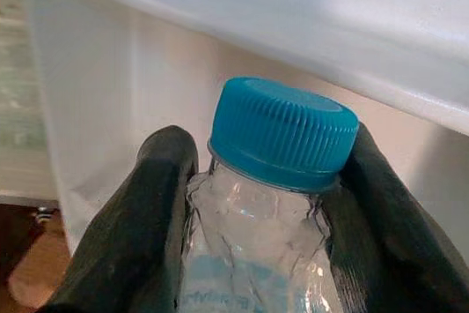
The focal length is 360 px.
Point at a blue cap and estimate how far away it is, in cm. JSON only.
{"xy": [288, 137], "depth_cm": 6.7}
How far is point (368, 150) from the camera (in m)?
0.078
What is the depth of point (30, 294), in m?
0.481
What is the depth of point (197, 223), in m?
0.079
